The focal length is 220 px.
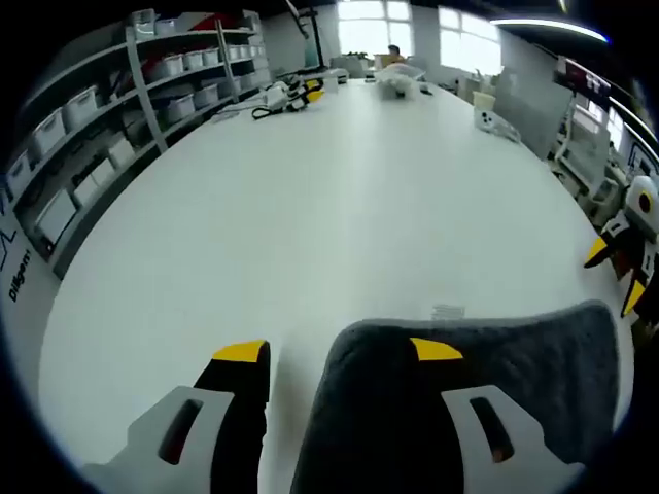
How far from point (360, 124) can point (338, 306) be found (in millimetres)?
417

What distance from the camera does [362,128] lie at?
16.04 inches

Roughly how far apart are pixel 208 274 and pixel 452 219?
0.863 ft

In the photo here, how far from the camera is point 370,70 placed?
6.909ft

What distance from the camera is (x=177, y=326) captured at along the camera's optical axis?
15.7 centimetres

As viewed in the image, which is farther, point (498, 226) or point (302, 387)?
point (498, 226)

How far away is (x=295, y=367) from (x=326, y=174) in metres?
0.242

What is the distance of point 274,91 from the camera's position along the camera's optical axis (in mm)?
553

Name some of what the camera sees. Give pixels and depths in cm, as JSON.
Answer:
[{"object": "broad white tabletop", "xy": [340, 196], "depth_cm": 25.4}]

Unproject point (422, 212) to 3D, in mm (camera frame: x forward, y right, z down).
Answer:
(222, 98, -37)

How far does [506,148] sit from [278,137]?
51.6 cm

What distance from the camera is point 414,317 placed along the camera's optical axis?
0.489 feet

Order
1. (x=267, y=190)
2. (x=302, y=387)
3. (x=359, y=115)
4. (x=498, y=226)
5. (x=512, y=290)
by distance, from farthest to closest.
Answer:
(x=359, y=115), (x=267, y=190), (x=498, y=226), (x=512, y=290), (x=302, y=387)

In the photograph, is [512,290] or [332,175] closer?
[512,290]

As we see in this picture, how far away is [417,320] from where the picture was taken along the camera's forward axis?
14.6 centimetres

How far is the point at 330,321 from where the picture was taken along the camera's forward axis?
155 mm

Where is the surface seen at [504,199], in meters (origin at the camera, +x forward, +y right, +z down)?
(0.228, 0.235, -0.065)

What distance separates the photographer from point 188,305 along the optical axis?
17.3 centimetres
